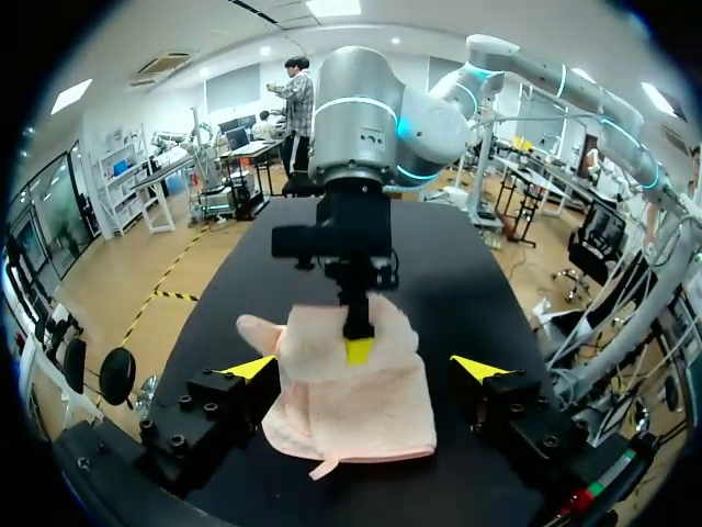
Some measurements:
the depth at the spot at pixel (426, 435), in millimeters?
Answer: The camera is 215 millimeters from the spot at pixel (426, 435).
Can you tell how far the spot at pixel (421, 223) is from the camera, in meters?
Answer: Maybe 0.642 meters.
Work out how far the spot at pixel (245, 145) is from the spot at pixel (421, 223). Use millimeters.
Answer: It comes to 2117 millimeters.
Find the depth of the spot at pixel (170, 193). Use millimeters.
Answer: The depth is 2909 millimeters.
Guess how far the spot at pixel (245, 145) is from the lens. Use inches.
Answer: About 73.1 inches from the camera.
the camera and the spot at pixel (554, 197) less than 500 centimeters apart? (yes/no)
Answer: yes
